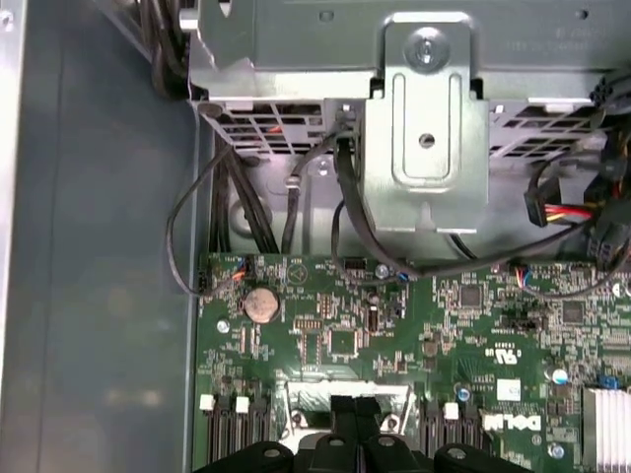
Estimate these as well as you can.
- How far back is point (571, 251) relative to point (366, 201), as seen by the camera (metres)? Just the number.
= 0.085
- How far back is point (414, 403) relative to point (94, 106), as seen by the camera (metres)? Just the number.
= 0.086
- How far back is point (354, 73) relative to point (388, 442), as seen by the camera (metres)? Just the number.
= 0.055
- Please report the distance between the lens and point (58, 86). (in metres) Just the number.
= 0.119
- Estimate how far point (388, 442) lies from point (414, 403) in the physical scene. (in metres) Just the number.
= 0.134
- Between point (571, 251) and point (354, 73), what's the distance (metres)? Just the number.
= 0.180
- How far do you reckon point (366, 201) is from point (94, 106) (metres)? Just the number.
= 0.105
